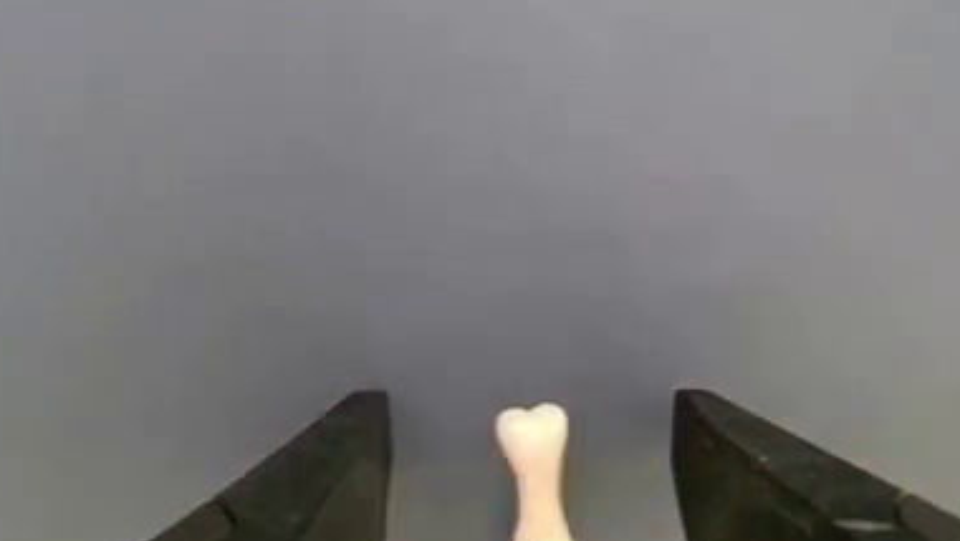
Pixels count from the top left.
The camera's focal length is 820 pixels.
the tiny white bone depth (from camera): 110mm
